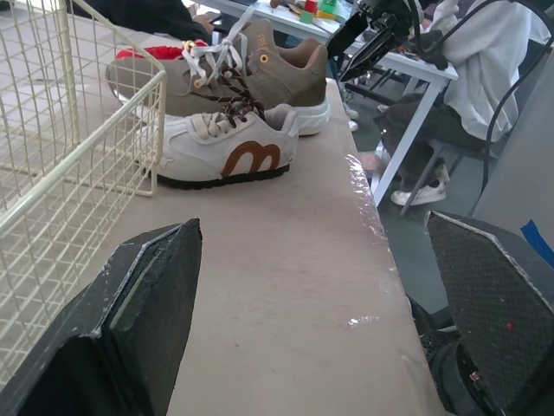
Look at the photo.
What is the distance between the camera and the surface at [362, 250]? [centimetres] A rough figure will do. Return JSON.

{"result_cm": 31}

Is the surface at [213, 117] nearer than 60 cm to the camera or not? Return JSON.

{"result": true}

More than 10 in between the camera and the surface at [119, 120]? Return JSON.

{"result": false}

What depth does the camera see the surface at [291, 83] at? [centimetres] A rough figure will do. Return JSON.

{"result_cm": 39}

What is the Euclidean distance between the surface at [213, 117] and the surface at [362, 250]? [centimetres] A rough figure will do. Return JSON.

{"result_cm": 18}

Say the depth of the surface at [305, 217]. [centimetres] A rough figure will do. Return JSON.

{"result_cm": 33}

